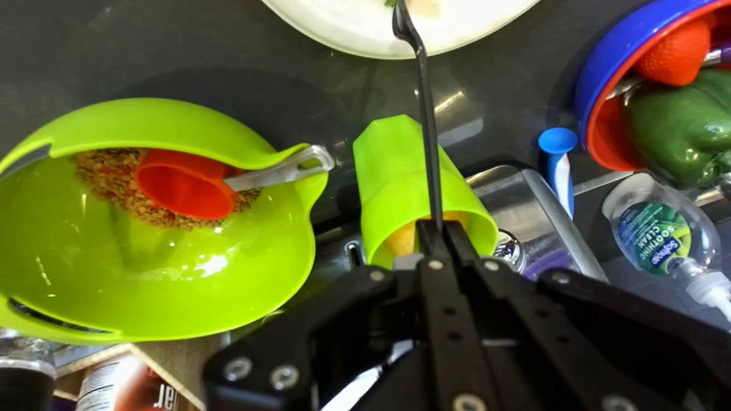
Input: which of the red scoop at (x=188, y=183) and the utensil at (x=429, y=126) does the camera see from farther away
1: the utensil
2: the red scoop
Output: 2
Input: In this picture, how far from the camera is point (x=385, y=74)?
1: 123.3 centimetres
2: 47.0 centimetres
3: 76.1 centimetres
4: 29.0 centimetres
Output: 4
Input: How far into the scene is point (x=212, y=139), counting from the camera?
1: 20.6 centimetres
2: 11.5 centimetres
Output: 1
Input: What is the distance between the utensil at (x=429, y=126) and the red scoop at (x=188, y=183), measured point to point?
1: 18.8 centimetres
2: 10.4 centimetres
Output: 1
Input: Is point (x=141, y=80) more than 10 centimetres from where the picture was taken?
1: Yes
2: No
Output: 1
